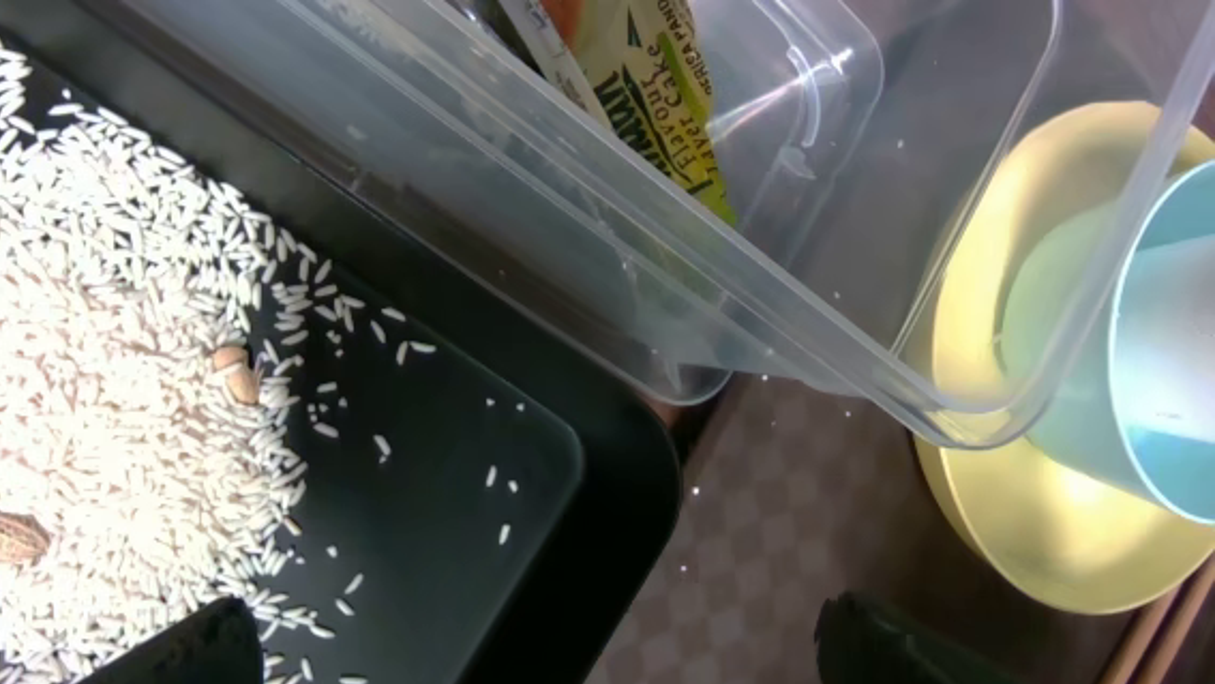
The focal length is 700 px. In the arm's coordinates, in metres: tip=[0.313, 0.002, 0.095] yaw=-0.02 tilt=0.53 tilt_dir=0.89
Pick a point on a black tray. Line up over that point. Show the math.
Black tray: at (485, 483)
Spot straight below the gripper: (404, 492)
Gap right in the image ≈ 0.023 m
Gap up in the image ≈ 0.001 m
Image right, in the arm's axes = (cos(yaw), sin(yaw)) = (cos(-0.02), sin(-0.02)) = (1.000, -0.020)
Image up, in the arm's axes = (-sin(yaw), cos(yaw)) = (0.020, 1.000)
Move = gap right × image right + gap up × image up = 0.023 × (1.000, -0.020) + 0.001 × (0.020, 1.000) = (0.023, 0.001) m
New position = tip + move = (0.313, 0.002) + (0.023, 0.001) = (0.336, 0.003) m
Length of the move = √(0.023² + 0.001²) = 0.023 m
Already lined up (within 0.02 m)? 0.023 ≥ 0.02, so no
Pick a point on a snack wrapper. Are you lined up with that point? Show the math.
Snack wrapper: at (654, 97)
Spot straight below the gripper: (404, 492)
Gap right in the image ≈ 0.062 m
Gap up in the image ≈ 0.107 m
Image right, in the arm's axes = (cos(yaw), sin(yaw)) = (cos(-0.02), sin(-0.02)) = (1.000, -0.020)
Image up, in the arm's axes = (-sin(yaw), cos(yaw)) = (0.020, 1.000)
Move = gap right × image right + gap up × image up = 0.062 × (1.000, -0.020) + 0.107 × (0.020, 1.000) = (0.064, 0.106) m
New position = tip + move = (0.313, 0.002) + (0.064, 0.106) = (0.377, 0.108) m
Length of the move = √(0.064² + 0.106²) = 0.124 m
Lined up (within 0.02 m)? 0.124 ≥ 0.02, so no
